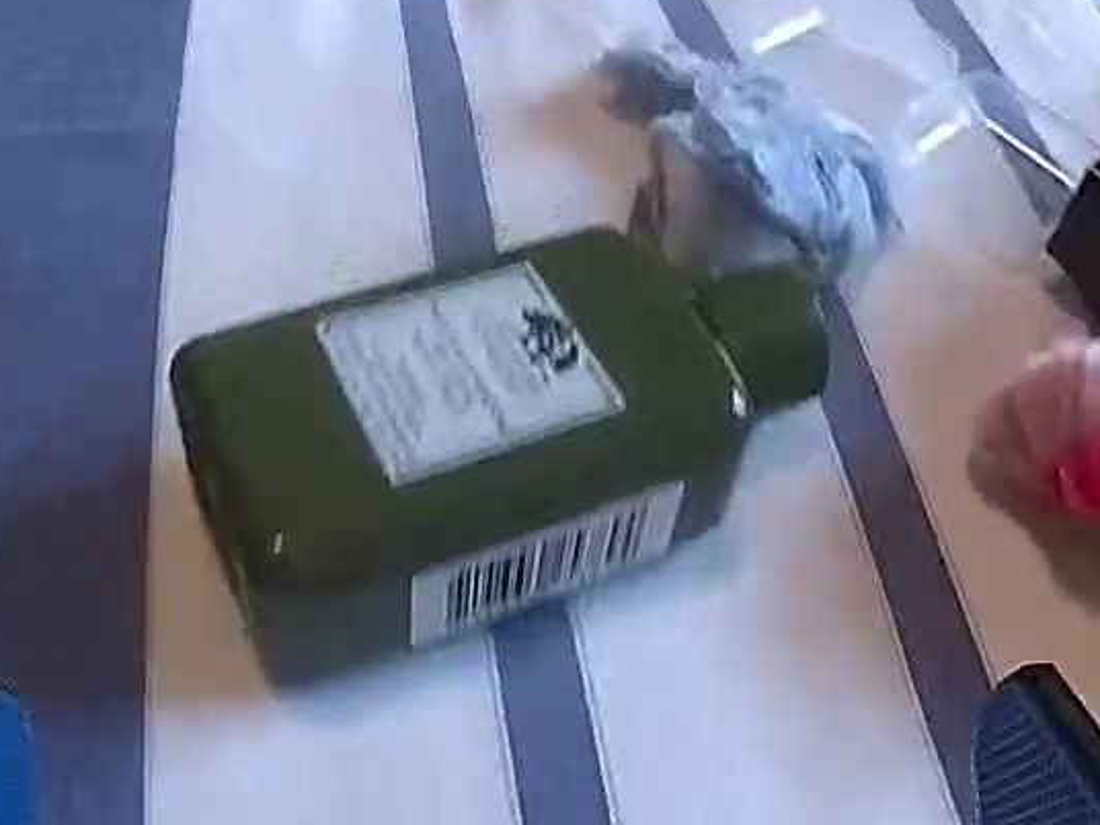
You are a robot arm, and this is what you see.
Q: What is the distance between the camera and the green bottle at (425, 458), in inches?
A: 5.4 inches
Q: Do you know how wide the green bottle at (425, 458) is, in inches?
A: 1.6 inches
